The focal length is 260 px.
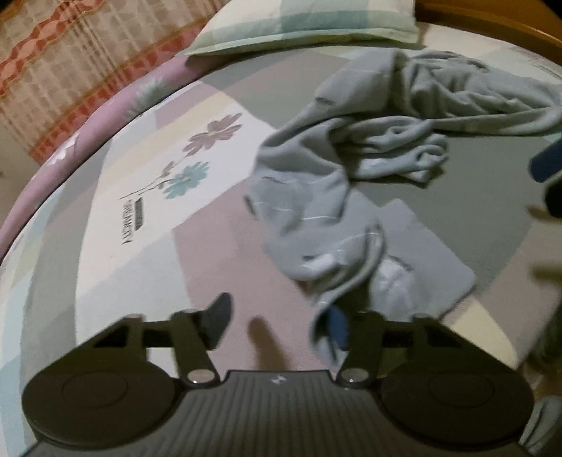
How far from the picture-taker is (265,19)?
0.53 meters

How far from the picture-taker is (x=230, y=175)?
0.985 feet

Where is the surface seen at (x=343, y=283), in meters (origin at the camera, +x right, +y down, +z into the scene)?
(0.036, 0.026, 0.143)

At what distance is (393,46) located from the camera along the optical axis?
1.403 feet

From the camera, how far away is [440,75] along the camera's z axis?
0.662 feet

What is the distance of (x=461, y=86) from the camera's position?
0.20 m

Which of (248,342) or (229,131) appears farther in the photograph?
(229,131)

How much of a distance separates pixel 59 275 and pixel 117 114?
632mm

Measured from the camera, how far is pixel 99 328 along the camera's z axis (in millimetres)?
223

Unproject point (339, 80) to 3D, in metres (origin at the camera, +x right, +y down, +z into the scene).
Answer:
(0.050, -0.131, 0.187)

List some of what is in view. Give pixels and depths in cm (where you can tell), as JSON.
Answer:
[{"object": "wooden headboard", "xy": [491, 21]}, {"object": "patterned curtain", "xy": [52, 70]}, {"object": "patchwork bed sheet", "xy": [140, 246], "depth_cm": 27.8}, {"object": "flat hem", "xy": [428, 259], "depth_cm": 15.6}, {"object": "pale checked pillow", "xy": [298, 24], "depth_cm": 50.7}, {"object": "crumpled grey-blue garment", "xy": [316, 197], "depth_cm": 19.1}]

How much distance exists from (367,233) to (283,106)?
29.7 cm

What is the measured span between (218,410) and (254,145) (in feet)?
1.05

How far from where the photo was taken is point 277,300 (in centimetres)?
18.3

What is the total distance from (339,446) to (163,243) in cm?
27.0

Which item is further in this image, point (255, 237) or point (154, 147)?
point (154, 147)

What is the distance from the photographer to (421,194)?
192 millimetres

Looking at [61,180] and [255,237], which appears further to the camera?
[61,180]
